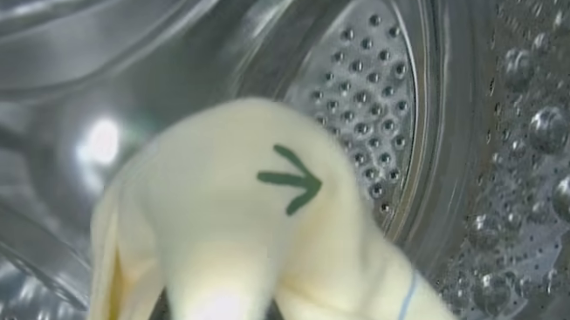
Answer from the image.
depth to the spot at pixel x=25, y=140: 9 inches
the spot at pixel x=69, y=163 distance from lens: 9 inches
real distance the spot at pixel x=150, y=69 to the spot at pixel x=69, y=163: 3 inches
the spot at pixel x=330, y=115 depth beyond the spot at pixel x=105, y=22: 3 inches
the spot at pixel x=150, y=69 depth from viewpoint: 9 inches
